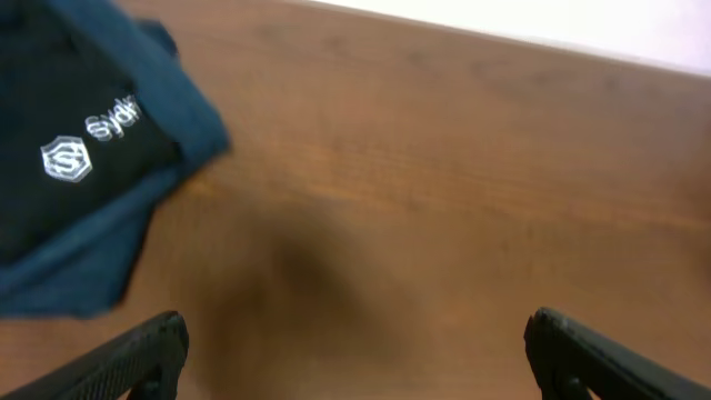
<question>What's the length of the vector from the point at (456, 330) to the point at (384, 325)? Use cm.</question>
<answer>5.8</answer>
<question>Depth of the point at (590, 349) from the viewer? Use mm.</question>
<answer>72</answer>
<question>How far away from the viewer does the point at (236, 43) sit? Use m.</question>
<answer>0.423</answer>
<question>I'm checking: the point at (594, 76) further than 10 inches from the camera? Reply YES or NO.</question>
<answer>YES.</answer>
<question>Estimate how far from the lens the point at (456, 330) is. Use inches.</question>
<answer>11.2</answer>
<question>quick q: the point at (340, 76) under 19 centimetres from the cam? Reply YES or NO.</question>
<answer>NO.</answer>
